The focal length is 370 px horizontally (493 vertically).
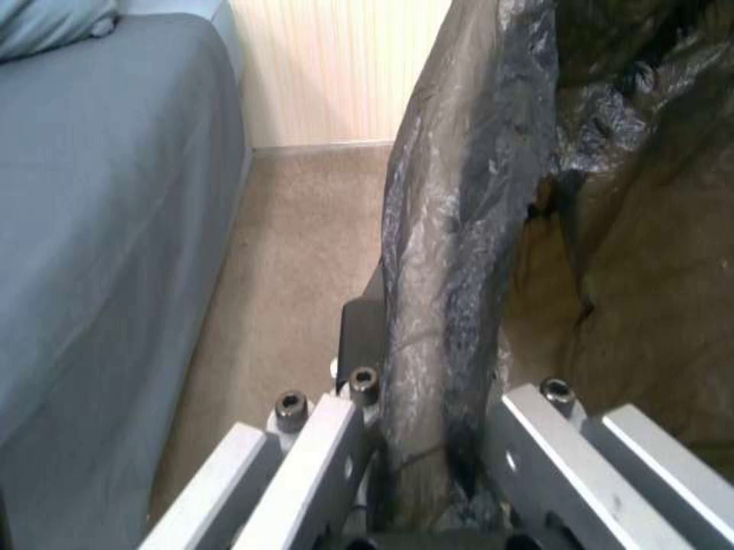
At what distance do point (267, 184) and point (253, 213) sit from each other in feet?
0.268

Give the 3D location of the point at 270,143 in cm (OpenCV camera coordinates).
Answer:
(-23.6, -25.2, 91.2)

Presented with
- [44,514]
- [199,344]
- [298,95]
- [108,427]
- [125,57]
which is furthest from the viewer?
[298,95]

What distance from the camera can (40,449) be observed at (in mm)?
271

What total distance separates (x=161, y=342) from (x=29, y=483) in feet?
0.551

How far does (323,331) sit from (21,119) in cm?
43.7

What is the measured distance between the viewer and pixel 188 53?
1.763ft

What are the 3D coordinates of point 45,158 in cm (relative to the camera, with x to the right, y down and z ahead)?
(-33.5, -9.6, 38.4)

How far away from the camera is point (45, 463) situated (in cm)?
27.4

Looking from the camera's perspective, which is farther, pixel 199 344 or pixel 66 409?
pixel 199 344

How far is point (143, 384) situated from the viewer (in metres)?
0.387

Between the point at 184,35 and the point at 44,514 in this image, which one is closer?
the point at 44,514

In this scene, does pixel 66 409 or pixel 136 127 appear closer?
pixel 66 409

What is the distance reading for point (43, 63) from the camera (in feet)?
1.682

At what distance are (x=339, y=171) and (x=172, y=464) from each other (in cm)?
56.7

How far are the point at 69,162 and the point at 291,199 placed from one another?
0.470 meters

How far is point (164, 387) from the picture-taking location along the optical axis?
0.425 meters

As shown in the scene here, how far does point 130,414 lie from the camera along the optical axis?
366mm

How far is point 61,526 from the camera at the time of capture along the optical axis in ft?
0.934

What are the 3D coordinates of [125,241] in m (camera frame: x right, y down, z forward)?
(-0.242, -0.029, 0.372)

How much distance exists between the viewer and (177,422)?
555 mm

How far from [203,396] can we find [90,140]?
307 millimetres

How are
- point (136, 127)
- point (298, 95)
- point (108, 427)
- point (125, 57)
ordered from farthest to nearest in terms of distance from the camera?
point (298, 95), point (125, 57), point (136, 127), point (108, 427)
